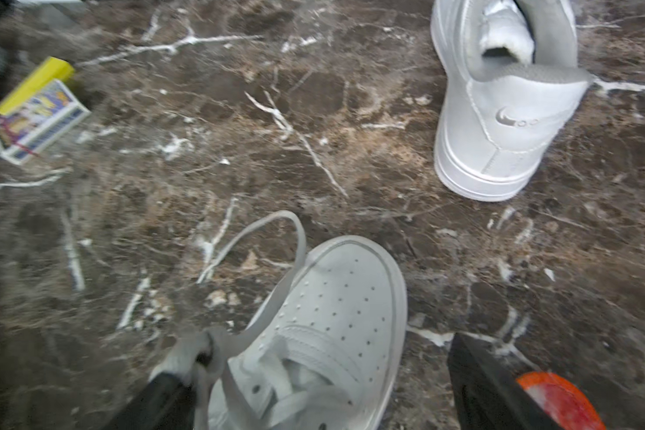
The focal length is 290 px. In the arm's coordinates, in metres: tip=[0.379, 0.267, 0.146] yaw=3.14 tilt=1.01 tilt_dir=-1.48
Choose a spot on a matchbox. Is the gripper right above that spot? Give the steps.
Matchbox: at (37, 121)
Going straight down, the gripper lands at: (358, 358)
Error right in the picture ≈ -0.345 m
Error up in the picture ≈ 0.211 m
Picture right, in the arm's axes = (cos(yaw), sin(yaw)) = (cos(3.14), sin(3.14)) = (-1.000, 0.002)
Picture up, in the arm's axes = (-sin(yaw), cos(yaw)) = (-0.002, -1.000)
Move = error right × picture right + error up × picture up = -0.345 × (-1.000, 0.002) + 0.211 × (-0.002, -1.000) = (0.345, -0.212) m
Goal = tip + move = (0.379, 0.267) + (0.345, -0.212) = (0.724, 0.055) m
Distance to move = √(0.345² + (-0.212)²) = 0.405 m
Lined up (within 0.02 m)? 0.405 ≥ 0.02, so no
